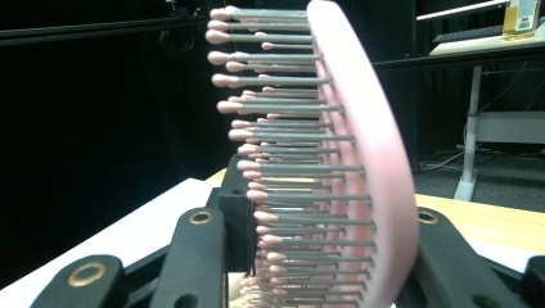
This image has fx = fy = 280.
Input: Kindly provide the distance between the point at (510, 200) and the point at (102, 208). (in centimeters)
Output: About 180.3cm.
Input: Depth of the point at (102, 208) from the viewer in centimeters?
Output: About 102.5cm.
Input: Does the point at (40, 176) lie farther from the camera than the point at (175, 211)?
Output: Yes.
Input: Which of these is closer to the viewer: the point at (18, 285) or the point at (205, 71)?
Output: The point at (18, 285).
Input: what's the real distance the point at (40, 176) to the point at (18, 285)
(in centimeters)
Output: About 67.9cm.
Input: From the camera, how far is the point at (514, 75) in centimeters?
Output: About 124.9cm.
